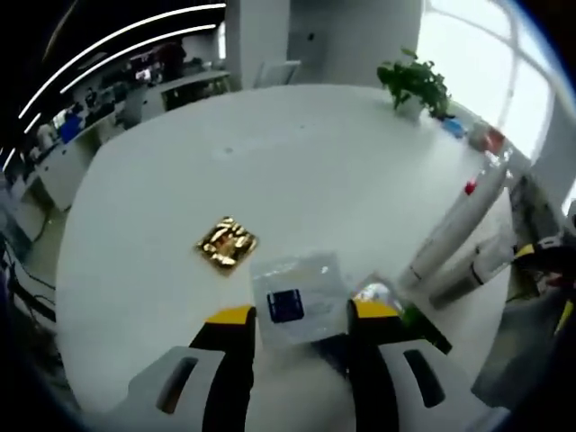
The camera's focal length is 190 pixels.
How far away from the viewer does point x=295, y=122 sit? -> 18.9 in
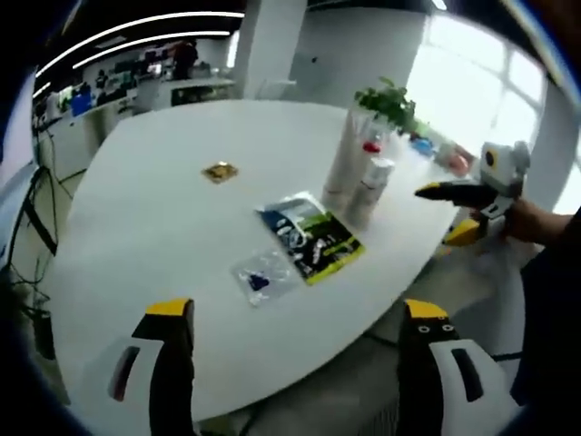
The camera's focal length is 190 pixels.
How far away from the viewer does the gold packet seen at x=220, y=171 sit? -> 15.0 in
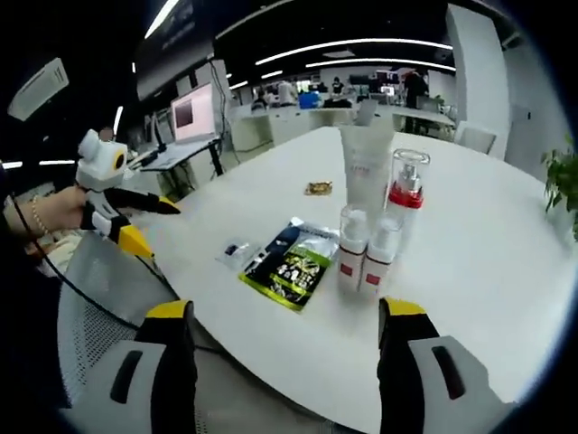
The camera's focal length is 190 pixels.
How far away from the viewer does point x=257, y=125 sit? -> 138.6 in
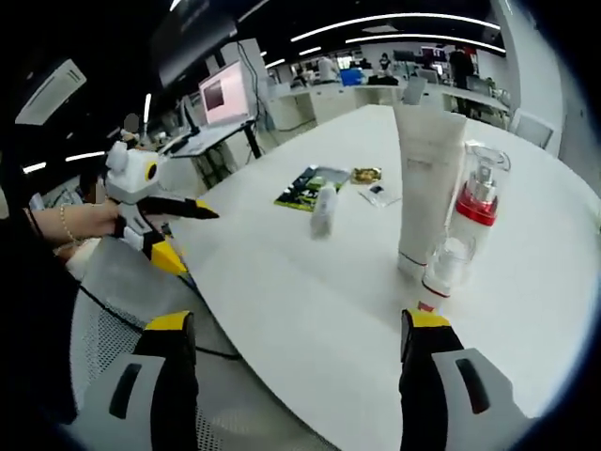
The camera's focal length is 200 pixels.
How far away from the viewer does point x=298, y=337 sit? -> 7.9 in
